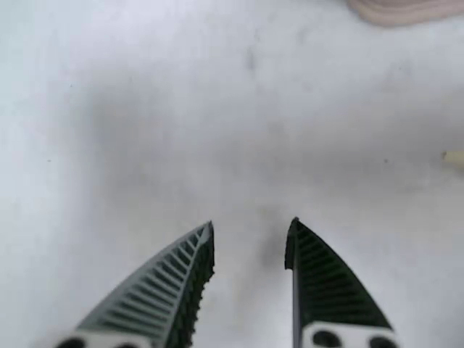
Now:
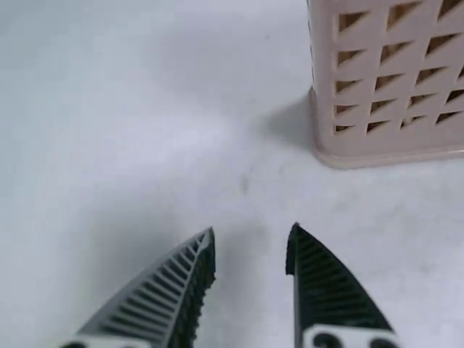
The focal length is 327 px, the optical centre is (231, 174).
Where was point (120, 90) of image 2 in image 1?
out of view
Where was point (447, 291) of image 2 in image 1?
out of view
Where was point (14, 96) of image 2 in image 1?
out of view
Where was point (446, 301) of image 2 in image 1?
out of view
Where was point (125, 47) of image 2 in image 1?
out of view
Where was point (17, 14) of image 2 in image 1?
out of view
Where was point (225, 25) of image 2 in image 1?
out of view
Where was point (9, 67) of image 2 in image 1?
out of view
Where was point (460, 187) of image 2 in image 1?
out of view
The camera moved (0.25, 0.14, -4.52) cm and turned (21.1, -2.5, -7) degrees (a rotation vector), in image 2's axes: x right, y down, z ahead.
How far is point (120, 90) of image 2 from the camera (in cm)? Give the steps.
In image 1: out of view, so can't triangulate
Depth by eye ≈ 30.6 cm
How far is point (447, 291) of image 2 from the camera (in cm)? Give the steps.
In image 1: out of view, so can't triangulate
Depth by eye ≈ 16.0 cm
